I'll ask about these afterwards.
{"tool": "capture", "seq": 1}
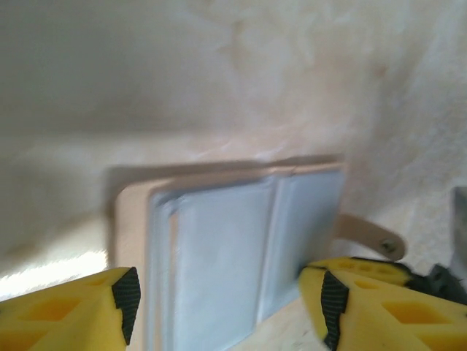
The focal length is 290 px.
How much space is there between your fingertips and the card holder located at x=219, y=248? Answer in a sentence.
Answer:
The card holder located at x=219, y=248 is located 2.4 in from the end effector's fingertips.
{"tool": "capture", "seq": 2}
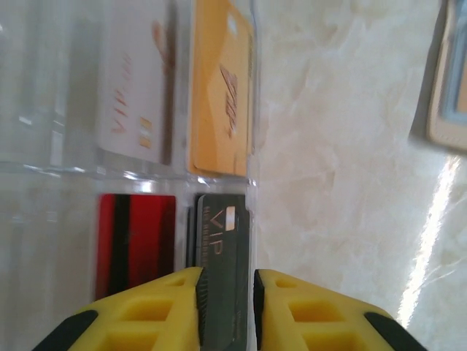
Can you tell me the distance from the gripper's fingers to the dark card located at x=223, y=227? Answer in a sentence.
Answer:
The gap between the jaw tips and the dark card located at x=223, y=227 is about 1.5 in.
